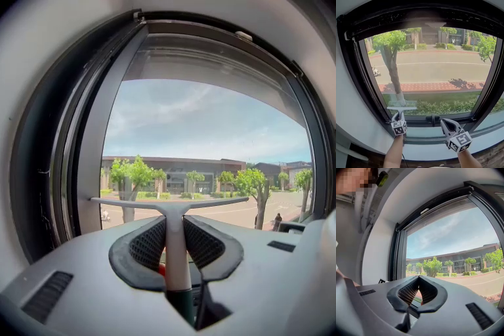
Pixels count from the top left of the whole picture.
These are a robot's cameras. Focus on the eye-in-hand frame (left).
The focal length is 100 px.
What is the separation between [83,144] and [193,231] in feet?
0.585

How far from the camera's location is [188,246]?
0.085 meters

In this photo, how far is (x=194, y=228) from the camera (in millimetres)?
79

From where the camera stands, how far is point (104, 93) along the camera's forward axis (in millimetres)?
138

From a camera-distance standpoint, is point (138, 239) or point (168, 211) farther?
point (168, 211)

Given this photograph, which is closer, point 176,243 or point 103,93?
point 176,243

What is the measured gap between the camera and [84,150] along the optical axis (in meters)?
0.121

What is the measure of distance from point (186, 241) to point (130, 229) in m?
0.061

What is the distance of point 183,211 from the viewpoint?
0.348 ft

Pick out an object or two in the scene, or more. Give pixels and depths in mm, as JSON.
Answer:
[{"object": "squeegee handle", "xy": [172, 207], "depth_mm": 108}]

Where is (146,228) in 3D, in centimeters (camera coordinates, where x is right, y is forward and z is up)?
(-1.8, 7.2, -4.9)

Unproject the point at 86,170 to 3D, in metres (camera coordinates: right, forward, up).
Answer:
(-0.122, 0.125, -0.004)

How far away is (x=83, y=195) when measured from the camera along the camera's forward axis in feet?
0.388

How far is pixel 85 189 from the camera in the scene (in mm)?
122

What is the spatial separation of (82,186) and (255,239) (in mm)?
196

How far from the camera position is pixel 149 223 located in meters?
0.083

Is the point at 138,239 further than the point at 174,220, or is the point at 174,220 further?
the point at 174,220

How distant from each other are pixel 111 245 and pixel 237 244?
0.258 ft
